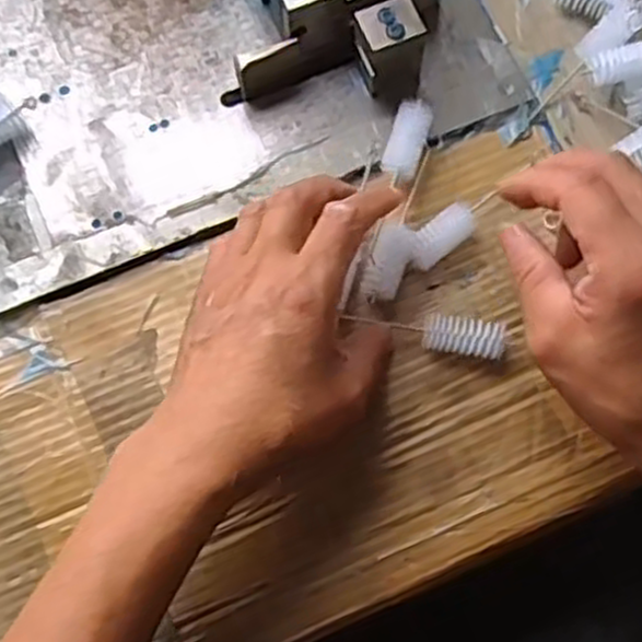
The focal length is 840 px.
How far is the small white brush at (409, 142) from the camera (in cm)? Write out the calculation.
Edge pixels: (421, 99), (393, 182)
Actual size across the line of sight: about 4.7 cm
Size in the image = sqrt((421 - 393)^2 + (182 - 99)^2) = 88 px
Distance from the camera = focal length * actual size / size in the image = 840 * 4.7 / 88 = 44.9 cm
